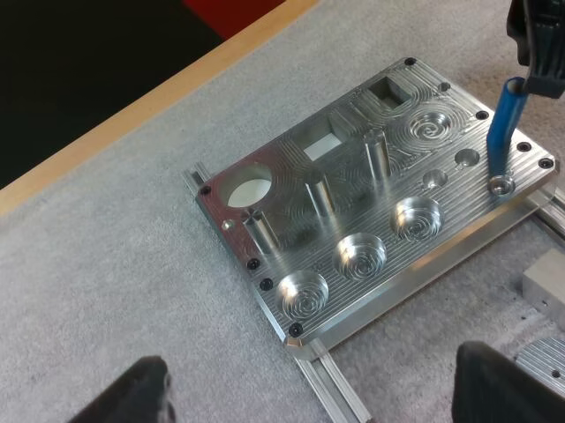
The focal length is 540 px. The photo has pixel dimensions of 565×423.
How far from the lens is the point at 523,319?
1.313ft

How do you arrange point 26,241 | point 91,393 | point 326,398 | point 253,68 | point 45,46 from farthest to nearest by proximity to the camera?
point 45,46
point 253,68
point 26,241
point 91,393
point 326,398

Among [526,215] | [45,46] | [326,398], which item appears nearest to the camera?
[326,398]

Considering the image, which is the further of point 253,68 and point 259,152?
point 253,68

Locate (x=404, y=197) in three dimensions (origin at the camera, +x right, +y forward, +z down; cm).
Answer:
(8.7, 41.8, -1.8)

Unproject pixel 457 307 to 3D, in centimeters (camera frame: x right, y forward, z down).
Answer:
(12.8, 41.9, 6.7)

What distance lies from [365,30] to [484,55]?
14.3 cm

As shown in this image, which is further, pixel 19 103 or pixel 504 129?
pixel 19 103

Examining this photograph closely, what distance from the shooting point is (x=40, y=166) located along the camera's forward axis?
2.132 feet

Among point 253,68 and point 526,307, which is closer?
point 526,307

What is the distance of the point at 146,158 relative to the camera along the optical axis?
606 mm

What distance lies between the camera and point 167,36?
967 millimetres

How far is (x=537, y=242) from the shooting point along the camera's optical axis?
1.415 ft

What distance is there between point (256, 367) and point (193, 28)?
742mm

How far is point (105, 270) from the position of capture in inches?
20.91

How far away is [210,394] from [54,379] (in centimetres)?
15.1

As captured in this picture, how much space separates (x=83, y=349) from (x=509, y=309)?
1.194 feet

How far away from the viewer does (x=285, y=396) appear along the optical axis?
16.34 inches

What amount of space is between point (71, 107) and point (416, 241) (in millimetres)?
737

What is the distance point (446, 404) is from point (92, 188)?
1.415 feet

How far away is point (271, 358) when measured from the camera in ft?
1.427

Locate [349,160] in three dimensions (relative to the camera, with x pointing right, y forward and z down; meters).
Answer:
(0.047, 0.453, -0.051)

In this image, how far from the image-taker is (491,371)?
83 millimetres
